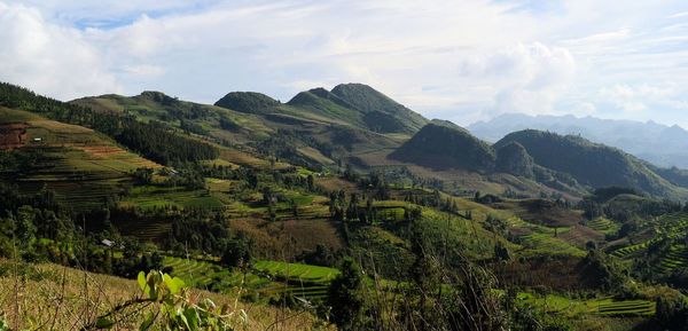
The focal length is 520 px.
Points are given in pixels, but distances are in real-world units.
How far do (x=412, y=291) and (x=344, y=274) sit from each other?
2733 centimetres

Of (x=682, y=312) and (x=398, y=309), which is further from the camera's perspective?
(x=682, y=312)

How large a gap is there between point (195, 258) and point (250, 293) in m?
49.9

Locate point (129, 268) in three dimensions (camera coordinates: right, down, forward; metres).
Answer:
(-19.85, 9.53, 48.44)

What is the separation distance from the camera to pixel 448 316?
4082mm

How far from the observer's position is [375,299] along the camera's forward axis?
12.9 feet

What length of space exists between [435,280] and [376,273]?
21.0 inches

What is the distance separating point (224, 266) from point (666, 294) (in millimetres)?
64396

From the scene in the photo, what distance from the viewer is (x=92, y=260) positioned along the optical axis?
1517 inches

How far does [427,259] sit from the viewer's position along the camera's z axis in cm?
363

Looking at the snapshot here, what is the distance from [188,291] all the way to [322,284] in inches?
2608

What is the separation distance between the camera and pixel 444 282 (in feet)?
12.0

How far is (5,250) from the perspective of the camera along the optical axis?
20.9 m

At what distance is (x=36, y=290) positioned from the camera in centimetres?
764

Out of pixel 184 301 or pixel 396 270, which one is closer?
pixel 184 301

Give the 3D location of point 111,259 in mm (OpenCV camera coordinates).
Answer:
(-19415, 7862, 43875)

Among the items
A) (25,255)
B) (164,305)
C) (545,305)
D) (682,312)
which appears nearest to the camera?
(164,305)

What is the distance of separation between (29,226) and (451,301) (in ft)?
148

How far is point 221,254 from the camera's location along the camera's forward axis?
79.2 m

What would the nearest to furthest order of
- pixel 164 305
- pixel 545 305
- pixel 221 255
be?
pixel 164 305, pixel 545 305, pixel 221 255

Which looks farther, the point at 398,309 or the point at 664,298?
the point at 664,298

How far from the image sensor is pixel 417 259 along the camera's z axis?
556 centimetres

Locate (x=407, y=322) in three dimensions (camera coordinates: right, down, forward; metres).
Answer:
(0.43, 1.05, 3.52)
